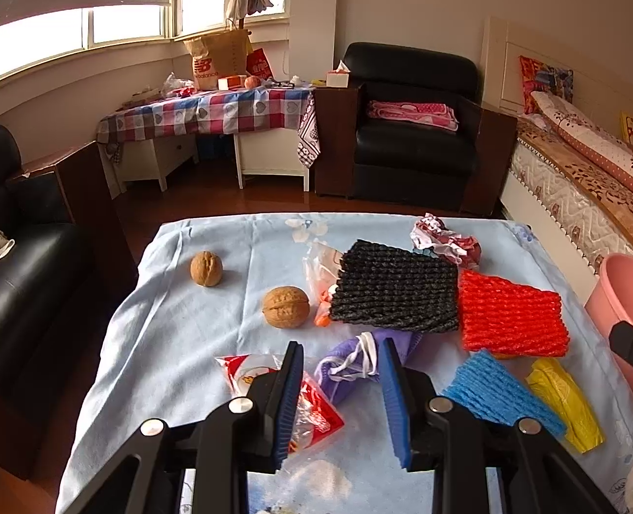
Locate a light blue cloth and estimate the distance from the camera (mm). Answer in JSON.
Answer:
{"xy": [182, 341], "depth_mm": 240}

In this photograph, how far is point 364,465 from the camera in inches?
6.37

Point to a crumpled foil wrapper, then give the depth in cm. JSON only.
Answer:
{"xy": [447, 241], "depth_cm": 31.1}

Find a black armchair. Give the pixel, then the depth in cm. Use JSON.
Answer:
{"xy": [413, 130], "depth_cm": 124.0}

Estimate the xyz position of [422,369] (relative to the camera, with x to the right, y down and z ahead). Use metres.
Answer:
(0.085, 0.091, 0.220)

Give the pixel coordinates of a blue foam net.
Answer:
(496,395)

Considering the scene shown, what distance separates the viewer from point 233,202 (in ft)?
4.825

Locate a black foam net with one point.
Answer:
(393,290)

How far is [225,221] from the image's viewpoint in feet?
1.158

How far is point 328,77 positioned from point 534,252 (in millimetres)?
1118

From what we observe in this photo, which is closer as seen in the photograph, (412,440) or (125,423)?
(412,440)

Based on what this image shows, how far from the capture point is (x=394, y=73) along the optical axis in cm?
144.2

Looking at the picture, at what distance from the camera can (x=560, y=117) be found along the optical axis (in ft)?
3.273

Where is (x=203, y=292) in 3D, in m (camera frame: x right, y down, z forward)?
(-0.115, 0.035, 0.289)

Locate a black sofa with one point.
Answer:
(38, 263)

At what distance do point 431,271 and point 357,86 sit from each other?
4.089 feet

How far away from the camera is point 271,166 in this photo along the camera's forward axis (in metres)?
1.487

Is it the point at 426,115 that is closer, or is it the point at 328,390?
the point at 328,390

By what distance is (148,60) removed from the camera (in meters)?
1.498

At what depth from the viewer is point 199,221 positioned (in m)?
0.365

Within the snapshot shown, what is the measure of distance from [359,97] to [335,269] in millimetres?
1154

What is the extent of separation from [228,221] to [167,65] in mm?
2193
